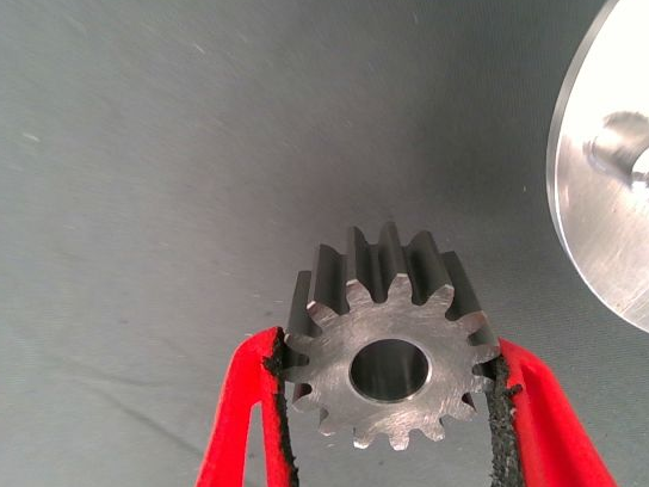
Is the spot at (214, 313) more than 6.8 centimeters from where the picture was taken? Yes
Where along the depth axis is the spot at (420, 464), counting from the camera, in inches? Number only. 7.4
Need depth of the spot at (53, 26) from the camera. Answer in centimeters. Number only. 12.4
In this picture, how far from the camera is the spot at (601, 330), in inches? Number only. 6.0
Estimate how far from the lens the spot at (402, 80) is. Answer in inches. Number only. 4.8
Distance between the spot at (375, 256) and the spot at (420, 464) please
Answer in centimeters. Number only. 12.9
